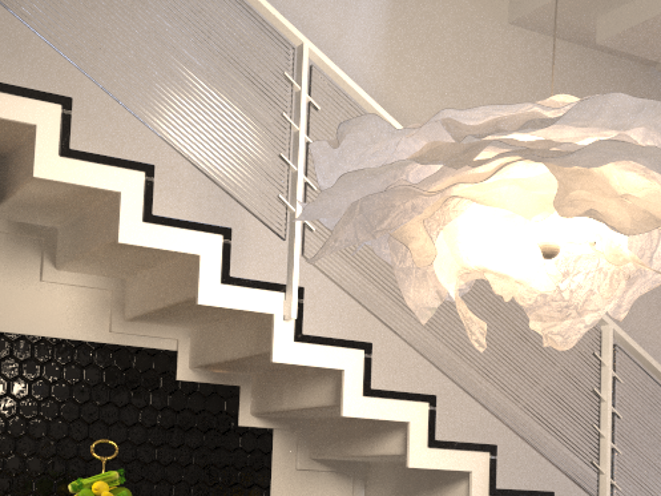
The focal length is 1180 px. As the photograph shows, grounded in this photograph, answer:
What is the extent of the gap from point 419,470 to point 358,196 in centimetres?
253

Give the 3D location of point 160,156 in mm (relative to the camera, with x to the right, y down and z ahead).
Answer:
(-714, -379, 5017)

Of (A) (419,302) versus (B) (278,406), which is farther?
(B) (278,406)

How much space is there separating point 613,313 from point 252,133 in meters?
1.82

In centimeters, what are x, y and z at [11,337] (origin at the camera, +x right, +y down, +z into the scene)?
(-123, 34, 455)

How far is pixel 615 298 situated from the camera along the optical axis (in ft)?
8.84

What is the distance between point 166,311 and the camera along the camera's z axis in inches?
178

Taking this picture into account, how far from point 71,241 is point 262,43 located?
41.8 inches

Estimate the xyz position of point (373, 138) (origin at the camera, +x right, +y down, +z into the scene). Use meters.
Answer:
(0.09, -0.22, 2.50)

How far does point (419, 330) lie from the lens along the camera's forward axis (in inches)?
172

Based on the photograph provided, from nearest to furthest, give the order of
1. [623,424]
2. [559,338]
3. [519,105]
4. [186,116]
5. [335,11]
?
[519,105] → [559,338] → [186,116] → [623,424] → [335,11]

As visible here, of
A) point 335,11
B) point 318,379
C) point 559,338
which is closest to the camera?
point 559,338

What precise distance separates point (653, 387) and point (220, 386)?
1.83 meters

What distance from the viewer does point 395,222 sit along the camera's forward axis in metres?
2.71

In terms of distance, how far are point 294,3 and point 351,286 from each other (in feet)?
5.75

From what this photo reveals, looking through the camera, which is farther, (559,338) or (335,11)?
(335,11)

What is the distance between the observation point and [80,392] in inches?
183

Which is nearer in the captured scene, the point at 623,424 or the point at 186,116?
the point at 186,116

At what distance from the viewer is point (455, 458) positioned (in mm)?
4430

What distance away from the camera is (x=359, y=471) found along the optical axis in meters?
5.21

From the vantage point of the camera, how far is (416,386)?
17.9 ft

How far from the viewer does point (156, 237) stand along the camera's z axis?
397 centimetres

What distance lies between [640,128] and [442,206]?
455mm
